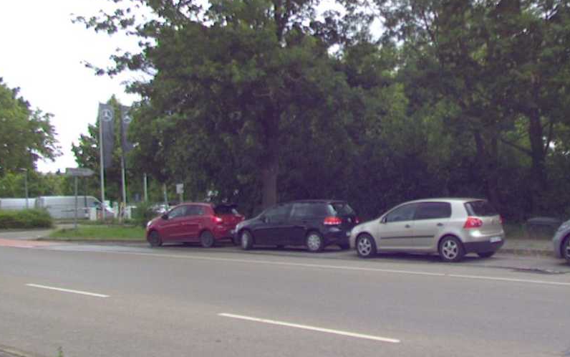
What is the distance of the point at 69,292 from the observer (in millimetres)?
13437

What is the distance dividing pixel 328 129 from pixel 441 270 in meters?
17.4

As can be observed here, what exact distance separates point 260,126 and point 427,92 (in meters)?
6.34

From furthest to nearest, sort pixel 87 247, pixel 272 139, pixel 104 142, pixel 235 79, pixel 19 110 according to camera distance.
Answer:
pixel 19 110 > pixel 104 142 > pixel 87 247 > pixel 272 139 > pixel 235 79

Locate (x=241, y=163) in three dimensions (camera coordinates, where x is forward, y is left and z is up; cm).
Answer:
(2493, 144, 50)

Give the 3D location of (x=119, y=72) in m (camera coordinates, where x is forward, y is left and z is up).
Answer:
(23.39, 5.18, 3.27)

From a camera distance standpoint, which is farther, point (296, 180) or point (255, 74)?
point (296, 180)

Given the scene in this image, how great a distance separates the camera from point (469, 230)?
1605cm

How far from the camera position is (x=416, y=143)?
30.4 metres

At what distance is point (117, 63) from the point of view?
22120mm

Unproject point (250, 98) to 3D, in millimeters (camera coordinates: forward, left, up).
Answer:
(23161, 1062, 2480)

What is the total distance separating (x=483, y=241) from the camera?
16.1 metres

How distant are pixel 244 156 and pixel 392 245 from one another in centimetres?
852

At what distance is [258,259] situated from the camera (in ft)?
67.2

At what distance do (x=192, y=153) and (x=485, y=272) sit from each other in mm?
22760

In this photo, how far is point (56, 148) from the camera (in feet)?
182

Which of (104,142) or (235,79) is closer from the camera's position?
(235,79)

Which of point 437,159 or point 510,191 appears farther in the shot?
point 437,159

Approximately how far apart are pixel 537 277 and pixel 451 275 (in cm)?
171

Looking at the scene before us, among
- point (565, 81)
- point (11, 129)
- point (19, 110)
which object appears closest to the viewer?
point (565, 81)

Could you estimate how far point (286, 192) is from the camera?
34.4 meters

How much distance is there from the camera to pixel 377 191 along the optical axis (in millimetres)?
30597

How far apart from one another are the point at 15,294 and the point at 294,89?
1294cm
